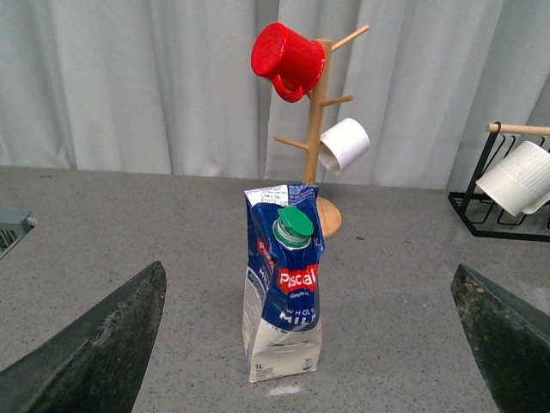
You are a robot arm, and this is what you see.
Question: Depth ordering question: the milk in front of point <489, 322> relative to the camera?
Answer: nope

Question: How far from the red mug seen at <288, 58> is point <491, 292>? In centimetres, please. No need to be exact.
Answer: About 38 centimeters apart.

